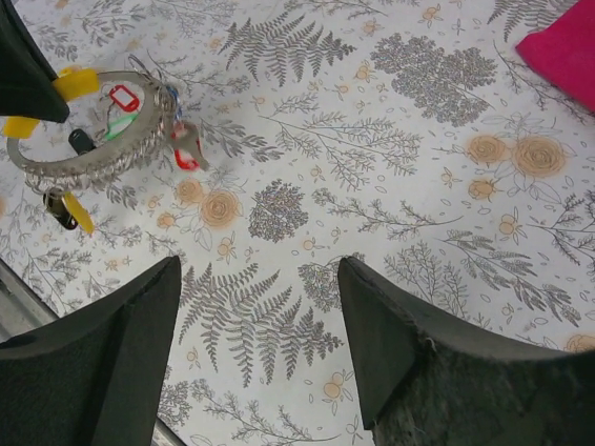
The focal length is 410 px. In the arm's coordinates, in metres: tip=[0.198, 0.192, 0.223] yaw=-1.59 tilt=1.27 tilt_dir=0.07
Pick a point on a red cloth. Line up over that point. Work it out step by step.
Red cloth: at (558, 53)
Spot straight below the gripper: (332, 330)
Error right in the picture ≈ 0.216 m
Error up in the picture ≈ 0.230 m
Picture right, in the arm's axes = (cos(yaw), sin(yaw)) = (cos(-1.59), sin(-1.59)) = (-0.019, -1.000)
Picture up, in the arm's axes = (-sin(yaw), cos(yaw)) = (1.000, -0.019)
Move = error right × picture right + error up × picture up = 0.216 × (-0.019, -1.000) + 0.230 × (1.000, -0.019) = (0.226, -0.220) m
New position = tip + move = (0.198, 0.192) + (0.226, -0.220) = (0.424, -0.028) m
Distance to move = √(0.226² + (-0.220)²) = 0.315 m
Already lined up (within 0.02 m)? 0.315 ≥ 0.02, so no
